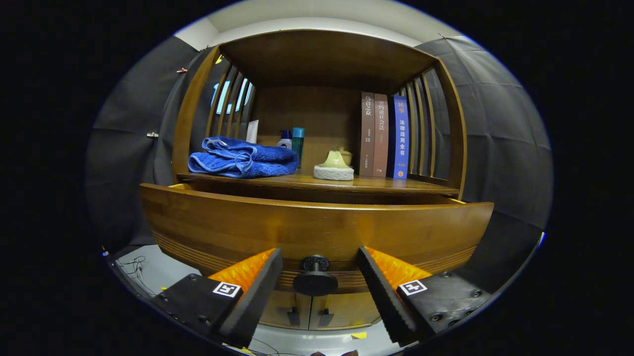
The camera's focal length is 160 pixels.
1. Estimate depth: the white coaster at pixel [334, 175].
In this image, the depth of the white coaster at pixel [334, 175] is roughly 276 millimeters.
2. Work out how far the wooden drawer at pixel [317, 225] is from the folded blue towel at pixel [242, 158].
Taking depth into account, the wooden drawer at pixel [317, 225] and the folded blue towel at pixel [242, 158] are 178 millimeters apart.
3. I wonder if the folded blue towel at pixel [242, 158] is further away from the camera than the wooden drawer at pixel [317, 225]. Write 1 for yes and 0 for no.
1
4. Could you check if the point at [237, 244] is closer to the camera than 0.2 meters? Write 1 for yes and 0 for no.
1
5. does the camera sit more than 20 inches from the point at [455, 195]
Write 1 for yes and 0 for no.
0
